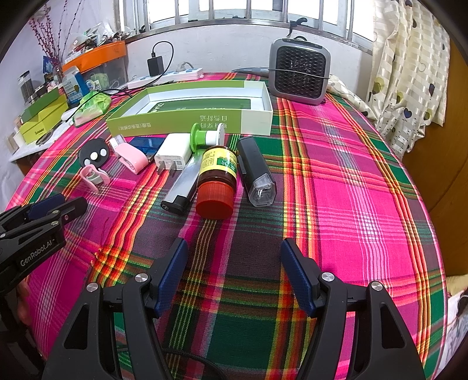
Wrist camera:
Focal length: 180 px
Q: Dragging the mouse pointer from the brown red-capped bottle at x=216, y=184 to the grey heater in this image, which way would it move, right or left? Answer in JSON.
A: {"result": "right"}
Q: If the grey heater is pushed straight away from the brown red-capped bottle at x=216, y=184, which way does the grey heater slide in the image, left or right? Answer in JSON.
A: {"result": "right"}
Q: To focus on the brown red-capped bottle at x=216, y=184 instead of the grey heater, should a photographer set the lens nearer or farther? Answer in JSON.
A: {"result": "nearer"}
Q: Of the grey heater and the brown red-capped bottle at x=216, y=184, is the brown red-capped bottle at x=216, y=184 the one that isn't nearer the camera? Answer in JSON.
A: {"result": "no"}
Q: Suppose the photo is turned upside down. Does the grey heater end up nearer the bottom than the brown red-capped bottle at x=216, y=184? Answer in JSON.
A: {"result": "yes"}
